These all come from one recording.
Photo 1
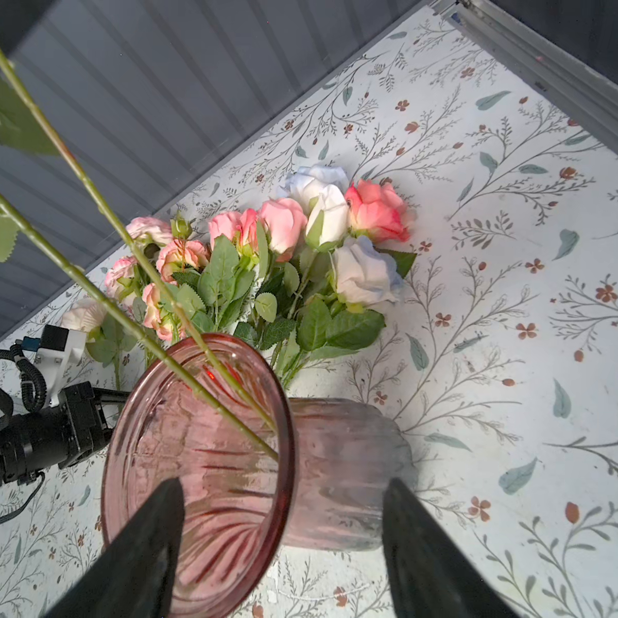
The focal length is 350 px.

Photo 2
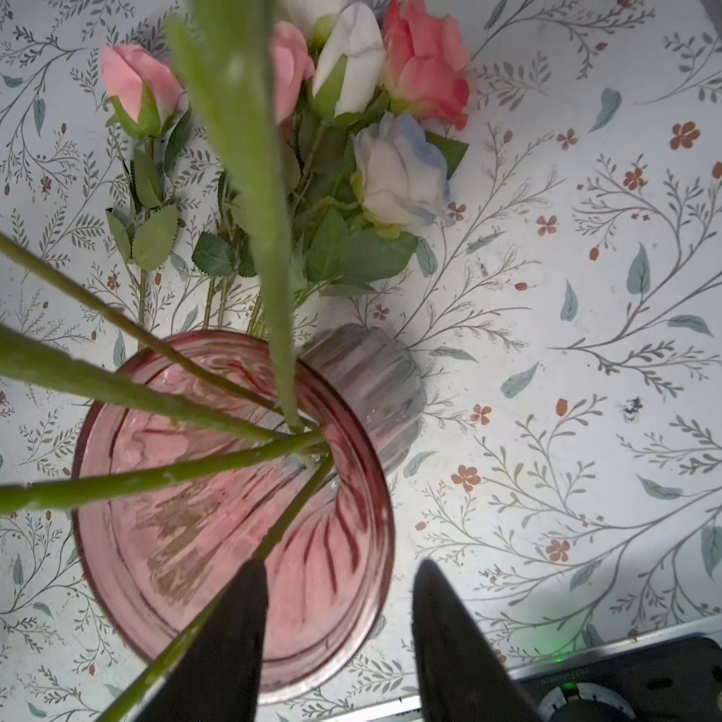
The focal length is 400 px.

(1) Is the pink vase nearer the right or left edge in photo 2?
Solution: left
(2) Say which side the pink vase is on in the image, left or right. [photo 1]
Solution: left
